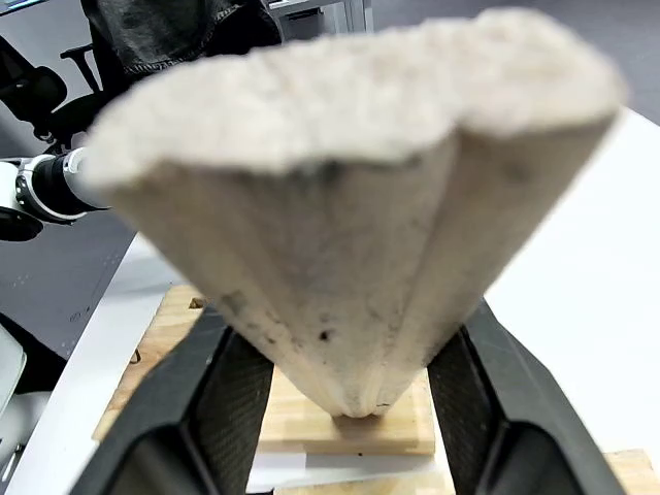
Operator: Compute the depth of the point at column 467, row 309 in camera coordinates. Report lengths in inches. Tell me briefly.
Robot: 2.3 inches or so.
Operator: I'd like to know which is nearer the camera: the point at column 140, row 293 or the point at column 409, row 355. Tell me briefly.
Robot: It looks like the point at column 409, row 355 is nearer.
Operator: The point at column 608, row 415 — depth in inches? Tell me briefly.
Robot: It's roughly 7.9 inches from the lens.
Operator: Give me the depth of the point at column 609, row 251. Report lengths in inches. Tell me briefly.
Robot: Maybe 10.9 inches.
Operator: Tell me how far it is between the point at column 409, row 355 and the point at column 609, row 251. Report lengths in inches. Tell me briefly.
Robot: Around 12.1 inches.
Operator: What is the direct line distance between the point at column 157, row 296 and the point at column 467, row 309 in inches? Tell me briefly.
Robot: Around 14.8 inches, point to point.
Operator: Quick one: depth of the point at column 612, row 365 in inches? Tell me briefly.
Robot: 8.6 inches from the camera.
